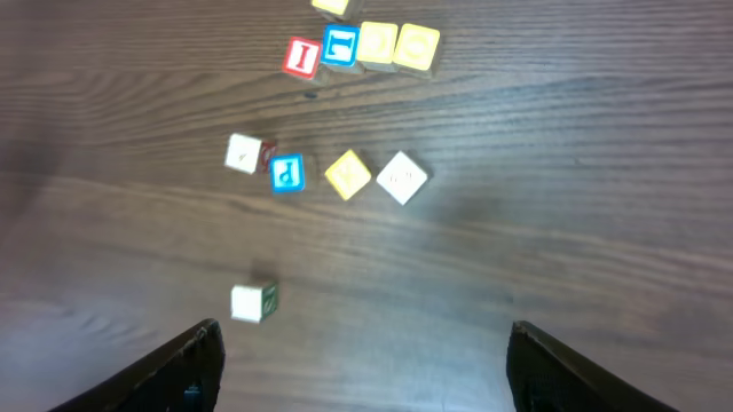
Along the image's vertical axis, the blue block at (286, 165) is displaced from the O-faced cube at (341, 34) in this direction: down.
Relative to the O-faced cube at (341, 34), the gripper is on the right.
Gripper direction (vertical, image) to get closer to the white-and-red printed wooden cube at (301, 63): up.
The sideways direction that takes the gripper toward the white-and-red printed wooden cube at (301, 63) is left.
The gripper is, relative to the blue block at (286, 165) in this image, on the right.
